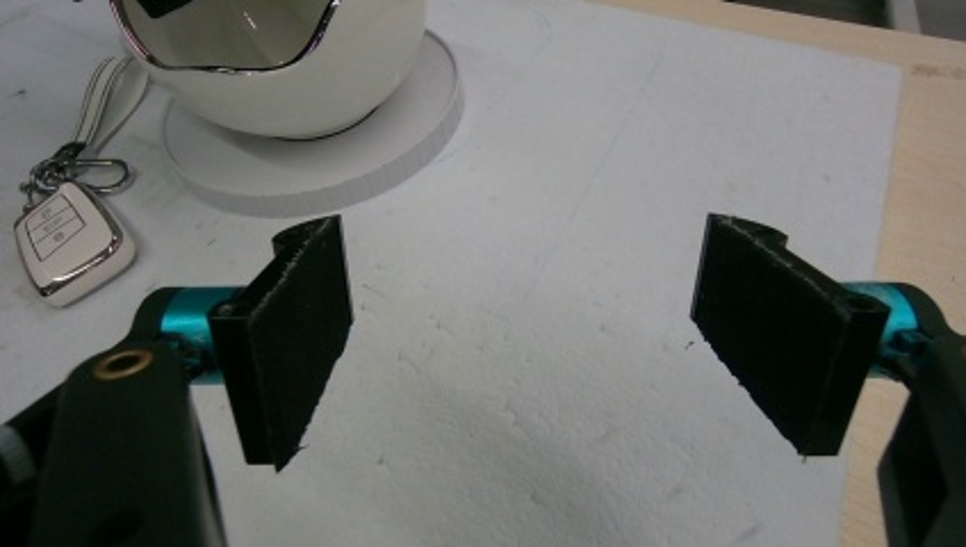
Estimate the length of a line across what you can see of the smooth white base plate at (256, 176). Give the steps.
Real size: about 14.5 cm
Opposite edges: (186, 175), (460, 99)
Size in pixels = sqrt((460 - 186)^2 + (175 - 99)^2) = 284 px
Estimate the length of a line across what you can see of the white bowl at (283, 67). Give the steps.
Real size: about 11.0 cm
Opposite edges: (146, 69), (408, 69)
Size in pixels = 408 - 146 = 262 px
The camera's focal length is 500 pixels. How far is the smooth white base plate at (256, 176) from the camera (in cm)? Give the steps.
Depth = focal length * real size / size in pixels = 500 * 14.5 / 284 = 25.5 cm
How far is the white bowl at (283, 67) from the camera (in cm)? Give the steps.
Depth = focal length * real size / size in pixels = 500 * 11.0 / 262 = 21.0 cm
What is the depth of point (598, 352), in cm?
18.7
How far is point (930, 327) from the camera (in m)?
0.079
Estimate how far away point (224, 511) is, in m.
0.162
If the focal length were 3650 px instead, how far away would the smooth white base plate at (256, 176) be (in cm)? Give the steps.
Depth = focal length * real size / size in pixels = 3650 * 14.5 / 284 = 186.4 cm
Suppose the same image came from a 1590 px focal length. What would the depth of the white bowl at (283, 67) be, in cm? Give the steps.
Depth = focal length * real size / size in pixels = 1590 * 11.0 / 262 = 66.8 cm
